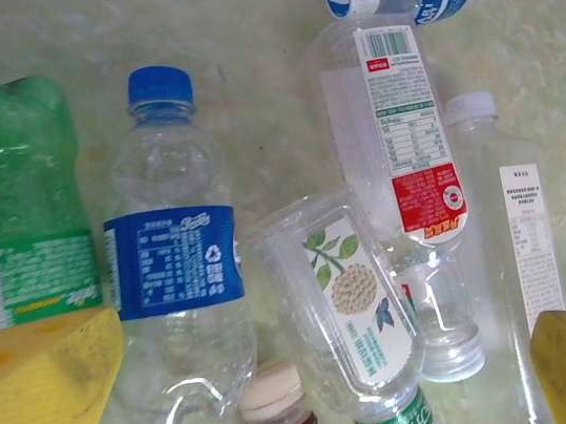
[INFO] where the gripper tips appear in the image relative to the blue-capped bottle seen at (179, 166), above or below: below
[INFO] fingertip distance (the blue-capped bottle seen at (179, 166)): 109 mm
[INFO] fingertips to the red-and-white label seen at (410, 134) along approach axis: 133 mm
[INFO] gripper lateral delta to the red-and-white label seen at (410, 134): right by 43 mm
